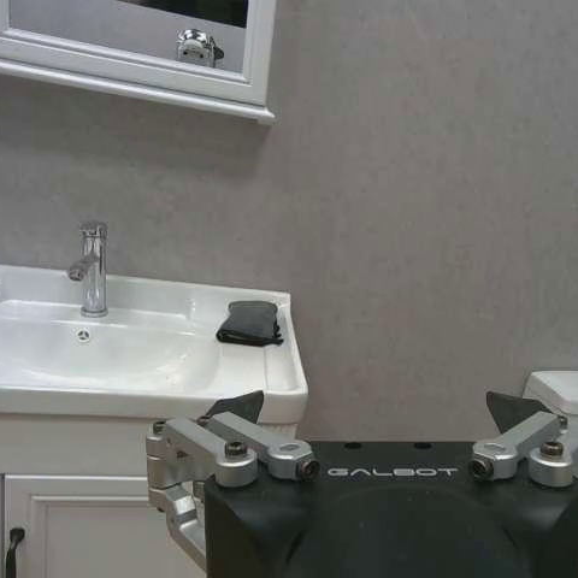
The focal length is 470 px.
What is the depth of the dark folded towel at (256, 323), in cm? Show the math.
Physical size: about 10.7 cm
Edge pixels: (223, 323), (277, 323)
Apparent size = 277 - 223 = 54 px
Distance from the camera = focal length * physical size / apparent size = 470 * 10.7 / 54 = 93.1 cm
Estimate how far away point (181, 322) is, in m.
0.98
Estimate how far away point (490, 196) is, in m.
1.10
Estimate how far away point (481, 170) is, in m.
1.08
